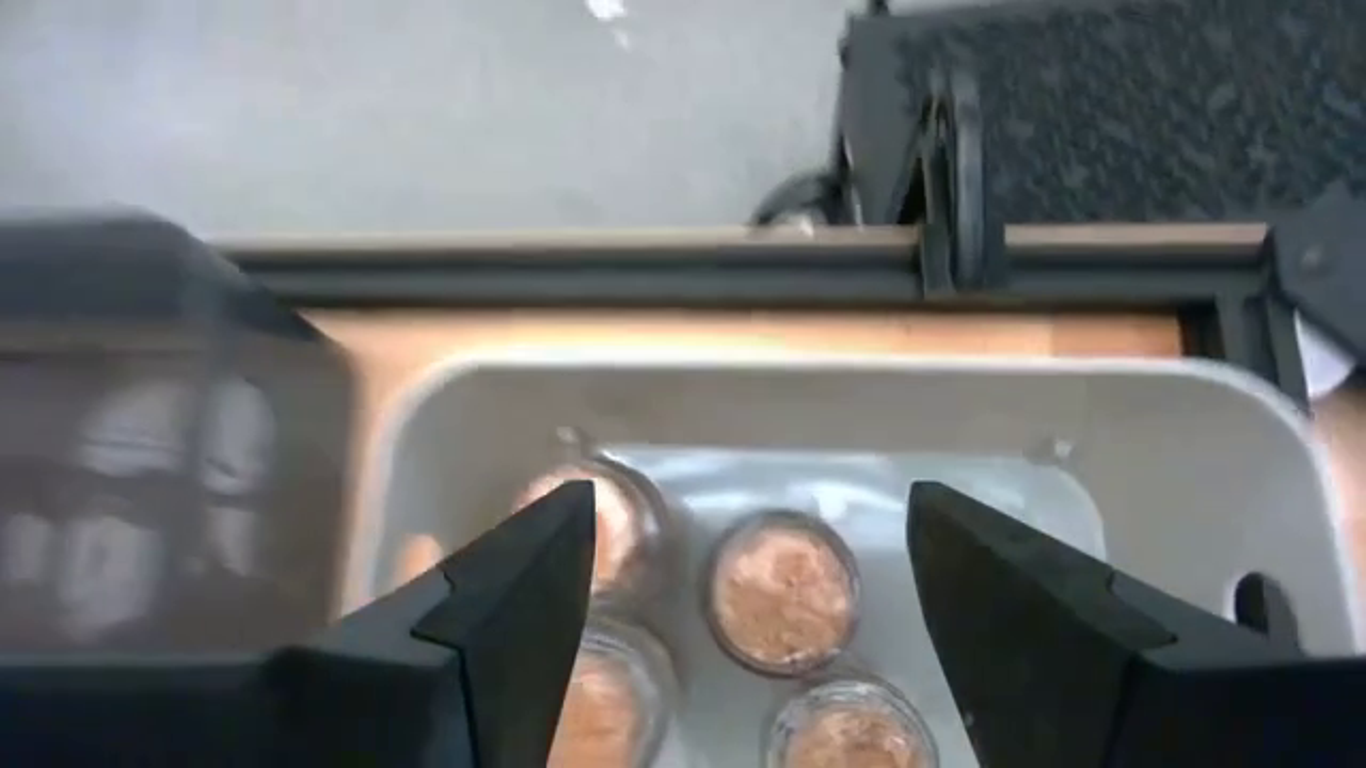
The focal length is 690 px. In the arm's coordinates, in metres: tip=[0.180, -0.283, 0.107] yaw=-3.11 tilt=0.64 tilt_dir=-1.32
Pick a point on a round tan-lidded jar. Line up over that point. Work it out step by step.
Round tan-lidded jar: pixel (784, 579)
Going straight down, the gripper lands at: (768, 524)
Offset right in the picture ~ 0.004 m
Offset up in the picture ~ -0.012 m
Picture right, in the arm's axes = (cos(yaw), sin(yaw)) = (cos(-3.11), sin(-3.11)) = (-1.000, -0.032)
Picture up, in the arm's axes = (-sin(yaw), cos(yaw)) = (0.032, -1.000)
Move = offset right * picture right + offset up * picture up = 0.004 * (-1.000, -0.032) + (-0.012) * (0.032, -1.000) = (-0.004, 0.012) m
Target = tip + move = (0.180, -0.283) + (-0.004, 0.012) = (0.176, -0.271) m
Distance to move = sqrt((-0.004)**2 + 0.012**2) = 0.013 m
Lined up to begin with (within 0.02 m)? 0.013 < 0.02, so yes
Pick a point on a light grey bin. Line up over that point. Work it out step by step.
Light grey bin: pixel (1192, 459)
Going straight down, the gripper lands at: (768, 524)
Offset right in the picture ~ 0.099 m
Offset up in the picture ~ 0.015 m
Picture right, in the arm's axes = (cos(yaw), sin(yaw)) = (cos(-3.11), sin(-3.11)) = (-1.000, -0.032)
Picture up, in the arm's axes = (-sin(yaw), cos(yaw)) = (0.032, -1.000)
Move = offset right * picture right + offset up * picture up = 0.099 * (-1.000, -0.032) + 0.015 * (0.032, -1.000) = (-0.099, -0.018) m
Target = tip + move = (0.180, -0.283) + (-0.099, -0.018) = (0.081, -0.301) m
Distance to move = sqrt((-0.099)**2 + (-0.018)**2) = 0.101 m
Lined up to begin with (within 0.02 m)? 0.101 >= 0.02, so no
